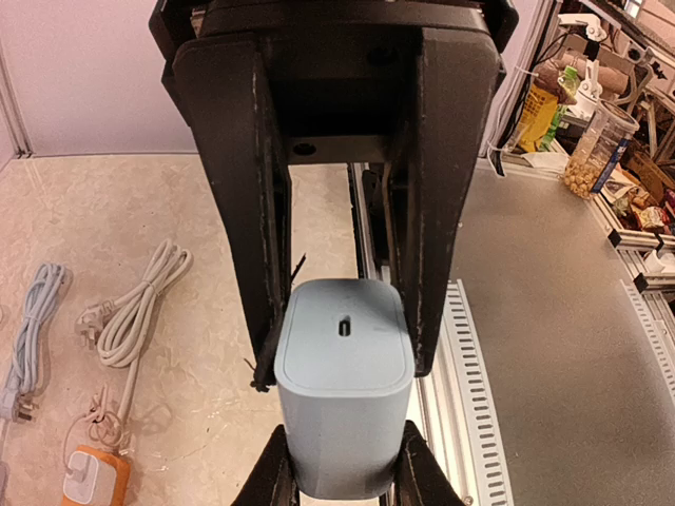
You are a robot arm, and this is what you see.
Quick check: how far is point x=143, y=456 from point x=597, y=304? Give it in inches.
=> about 25.2 inches
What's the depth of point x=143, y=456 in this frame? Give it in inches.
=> about 11.2 inches
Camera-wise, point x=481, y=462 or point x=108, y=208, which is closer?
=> point x=481, y=462
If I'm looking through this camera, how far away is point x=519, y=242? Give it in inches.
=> about 21.9 inches
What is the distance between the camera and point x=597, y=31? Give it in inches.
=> about 18.9 inches
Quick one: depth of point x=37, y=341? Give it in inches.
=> about 12.4 inches
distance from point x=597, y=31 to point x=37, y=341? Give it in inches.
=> about 38.2 inches
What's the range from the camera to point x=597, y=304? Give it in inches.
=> about 19.3 inches
